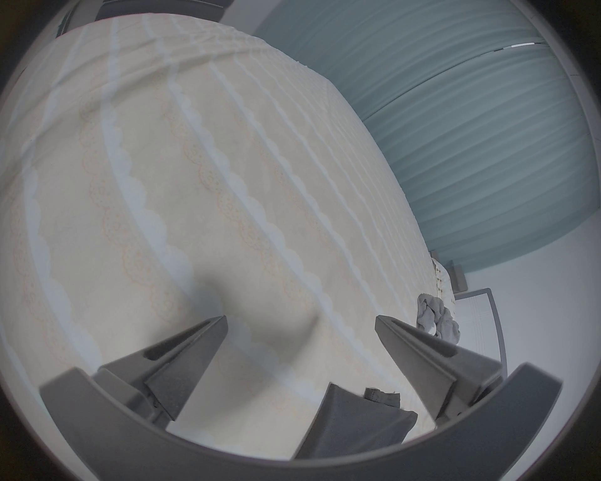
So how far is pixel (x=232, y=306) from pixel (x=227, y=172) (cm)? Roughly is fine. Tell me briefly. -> Straight line: 11 centimetres.
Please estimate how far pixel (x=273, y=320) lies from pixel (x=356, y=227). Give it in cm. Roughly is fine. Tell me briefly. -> Around 20 centimetres, point to point.
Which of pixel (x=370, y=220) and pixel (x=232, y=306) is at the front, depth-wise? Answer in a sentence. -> Pretty sure it's pixel (x=232, y=306).
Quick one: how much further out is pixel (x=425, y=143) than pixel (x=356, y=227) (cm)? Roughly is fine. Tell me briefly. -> Roughly 66 centimetres farther from the camera.
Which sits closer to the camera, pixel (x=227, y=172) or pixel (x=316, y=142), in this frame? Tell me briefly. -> Pixel (x=227, y=172), I think.
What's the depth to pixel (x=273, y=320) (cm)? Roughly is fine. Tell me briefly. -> 12 centimetres or so.
